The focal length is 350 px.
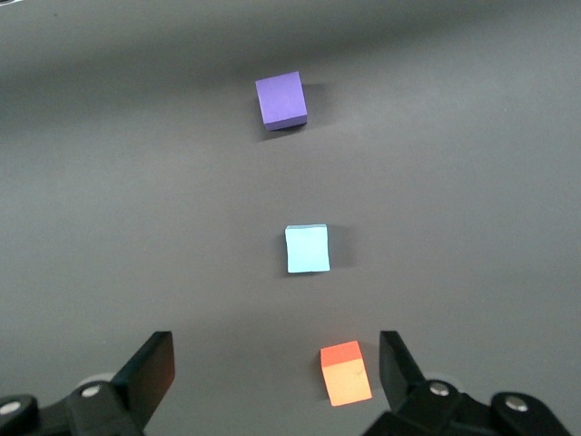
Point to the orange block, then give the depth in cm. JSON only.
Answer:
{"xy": [347, 372], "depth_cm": 50.7}

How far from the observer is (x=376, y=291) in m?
0.554

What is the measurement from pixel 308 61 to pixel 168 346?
1.594 feet

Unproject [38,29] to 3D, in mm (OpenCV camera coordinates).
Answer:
(-398, -297, 545)

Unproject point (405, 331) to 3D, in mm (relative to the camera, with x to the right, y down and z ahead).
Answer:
(179, 179, 557)

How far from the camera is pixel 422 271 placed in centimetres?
54.8

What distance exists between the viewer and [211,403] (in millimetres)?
584

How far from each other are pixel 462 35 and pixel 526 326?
457mm

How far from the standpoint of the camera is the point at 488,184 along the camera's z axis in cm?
53.3

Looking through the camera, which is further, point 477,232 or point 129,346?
point 129,346

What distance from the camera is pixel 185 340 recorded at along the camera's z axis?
57.6 centimetres

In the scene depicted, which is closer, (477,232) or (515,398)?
(515,398)

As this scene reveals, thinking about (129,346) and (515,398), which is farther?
(129,346)

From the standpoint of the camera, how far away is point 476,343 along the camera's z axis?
0.553 m

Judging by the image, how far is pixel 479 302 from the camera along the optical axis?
1.798ft

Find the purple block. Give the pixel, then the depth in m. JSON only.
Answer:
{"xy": [280, 100], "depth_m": 0.483}

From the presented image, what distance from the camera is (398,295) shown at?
1.815 ft

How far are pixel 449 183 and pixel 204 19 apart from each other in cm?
45.1

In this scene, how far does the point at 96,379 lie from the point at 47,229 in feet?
0.867

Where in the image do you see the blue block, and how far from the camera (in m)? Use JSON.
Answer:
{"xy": [307, 248], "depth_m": 0.498}
